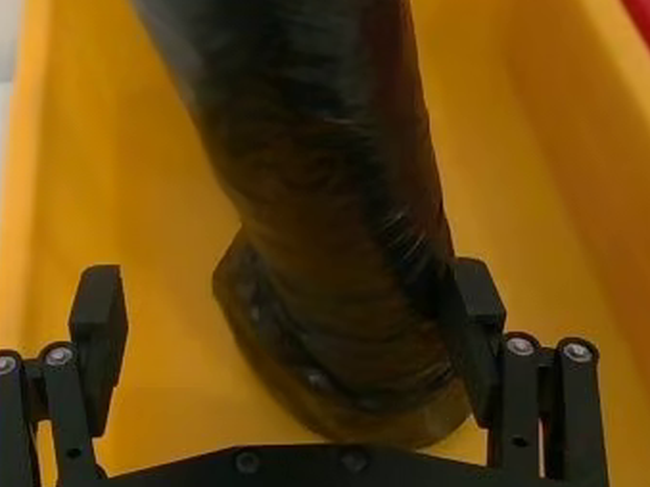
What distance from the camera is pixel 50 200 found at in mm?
210

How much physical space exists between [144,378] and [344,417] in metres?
0.074

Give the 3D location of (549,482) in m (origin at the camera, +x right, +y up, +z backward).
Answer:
(0.033, -0.035, -0.118)

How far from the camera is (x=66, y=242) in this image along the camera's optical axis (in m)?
0.218

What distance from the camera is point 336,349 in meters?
0.179

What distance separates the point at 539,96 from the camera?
0.270m

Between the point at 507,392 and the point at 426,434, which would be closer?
the point at 507,392

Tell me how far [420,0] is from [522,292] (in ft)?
0.401

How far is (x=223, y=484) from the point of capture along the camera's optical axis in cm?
11.5

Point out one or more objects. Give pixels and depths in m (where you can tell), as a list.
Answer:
- yellow bin (62, 206): 0.219 m
- garbage bag (301, 114)

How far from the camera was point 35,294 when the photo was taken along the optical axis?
18.7cm

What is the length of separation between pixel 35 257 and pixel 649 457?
0.575ft

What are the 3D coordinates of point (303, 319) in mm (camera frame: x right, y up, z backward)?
(-5, -17, -175)

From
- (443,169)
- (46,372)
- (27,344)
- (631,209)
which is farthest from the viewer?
(443,169)

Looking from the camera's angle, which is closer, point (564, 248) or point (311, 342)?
point (311, 342)

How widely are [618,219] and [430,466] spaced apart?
5.22 inches

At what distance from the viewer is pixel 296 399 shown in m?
0.214

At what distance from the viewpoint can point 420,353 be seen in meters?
0.186
